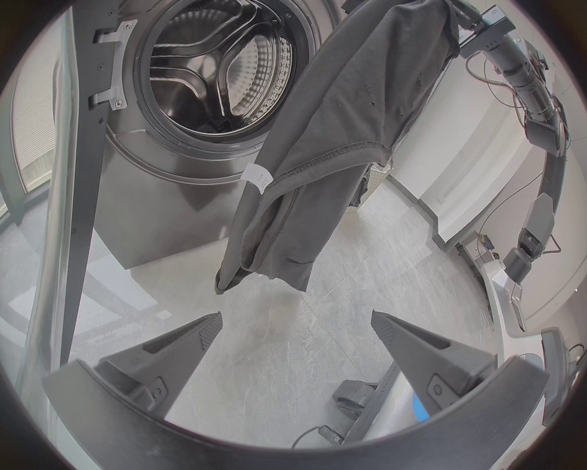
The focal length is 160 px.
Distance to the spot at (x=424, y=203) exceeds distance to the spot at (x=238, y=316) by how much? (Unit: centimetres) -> 163.3
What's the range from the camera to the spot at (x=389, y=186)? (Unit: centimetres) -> 189.4
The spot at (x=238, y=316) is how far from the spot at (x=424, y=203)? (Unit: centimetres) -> 281.6
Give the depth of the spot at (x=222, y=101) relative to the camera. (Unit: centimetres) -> 39.6
